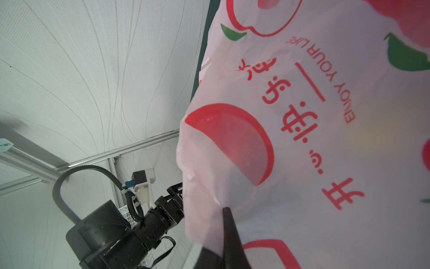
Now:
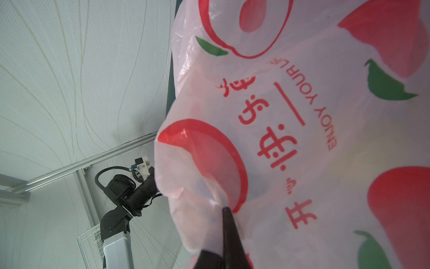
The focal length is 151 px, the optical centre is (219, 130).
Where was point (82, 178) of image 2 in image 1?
[112, 166]
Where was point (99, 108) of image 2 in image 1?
[134, 101]
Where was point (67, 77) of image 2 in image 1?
[114, 71]
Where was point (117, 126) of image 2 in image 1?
[146, 120]
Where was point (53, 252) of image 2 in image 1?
hidden
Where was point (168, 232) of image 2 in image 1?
[183, 225]
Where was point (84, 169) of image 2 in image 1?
[114, 158]
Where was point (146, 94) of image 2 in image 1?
[173, 92]
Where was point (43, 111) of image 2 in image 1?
[92, 100]
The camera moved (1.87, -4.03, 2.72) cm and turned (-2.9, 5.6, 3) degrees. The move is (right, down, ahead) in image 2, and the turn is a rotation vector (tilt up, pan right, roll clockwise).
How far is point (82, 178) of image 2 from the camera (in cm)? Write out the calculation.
Match in image 1: (112, 166)
Lens distortion: small
Corrected for the turn = (112, 166) rotated by (2.9, -5.6, -3) degrees = (92, 167)
Parallax in y = 167 - 178 = -11 px
Pixels from centre = 167 - 130 = 37 px
Depth = (focal length * move down - pixels from centre * move ahead) / parallax = (151 * (-4.03) - 37 * 2.72) / (-11) = (-608.53 - 100.64) / (-11) = -709.17 / (-11) = 64.5 cm
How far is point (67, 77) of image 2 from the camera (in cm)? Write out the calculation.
Match in image 1: (114, 71)
Lens distortion: small, but non-square pixels can throw off triangulation
Estimated depth ≈ 37.0 cm
